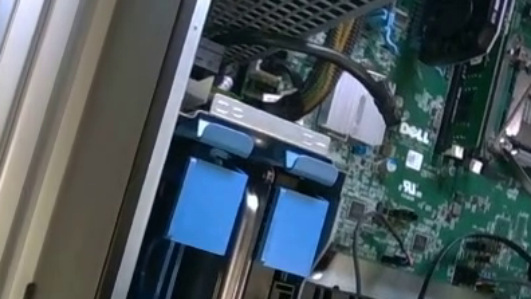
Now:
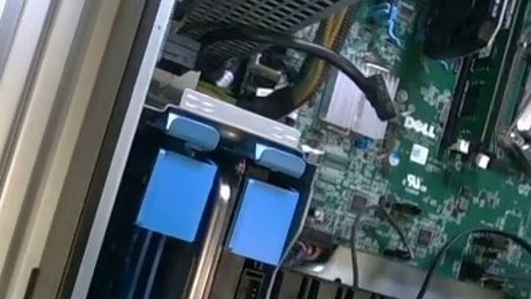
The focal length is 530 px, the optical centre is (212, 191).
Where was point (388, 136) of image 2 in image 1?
[385, 142]
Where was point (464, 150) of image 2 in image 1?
[459, 156]
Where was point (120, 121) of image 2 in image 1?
[156, 125]
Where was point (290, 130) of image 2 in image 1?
[319, 137]
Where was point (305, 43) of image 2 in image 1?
[318, 48]
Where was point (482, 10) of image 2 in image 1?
[480, 16]
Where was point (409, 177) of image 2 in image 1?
[405, 183]
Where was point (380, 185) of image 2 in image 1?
[377, 191]
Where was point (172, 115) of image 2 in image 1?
[203, 122]
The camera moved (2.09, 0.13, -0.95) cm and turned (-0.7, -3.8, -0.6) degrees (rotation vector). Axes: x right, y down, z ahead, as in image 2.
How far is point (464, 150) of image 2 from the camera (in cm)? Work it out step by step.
In image 1: (459, 156)
Lens distortion: small
With the camera's turn undone = (459, 156) rotated by (0.7, 3.8, 0.6) degrees = (504, 151)
Parallax in x = 504 - 464 = 40 px
Pixels from centre = 504 - 212 = 292 px
Depth = (focal length · move right - pixels from centre · move ahead) / parallax = (530 · 2.09 - 292 · (-0.95)) / 40 = (1107.7 - (-277.4)) / 40 = 1385.1 / 40 = 34.6 cm
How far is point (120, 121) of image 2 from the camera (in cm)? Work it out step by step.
In image 1: (156, 125)
Lens distortion: small
With the camera's turn undone = (156, 125) rotated by (0.7, 3.8, 0.6) degrees = (192, 118)
Parallax in x = 192 - 120 = 72 px
Pixels from centre = 192 - 212 = -20 px
Depth = (focal length · move right - pixels from centre · move ahead) / parallax = (530 · 2.09 - (-20) · (-0.95)) / 72 = (1107.7 - 19) / 72 = 1088.7 / 72 = 15.1 cm
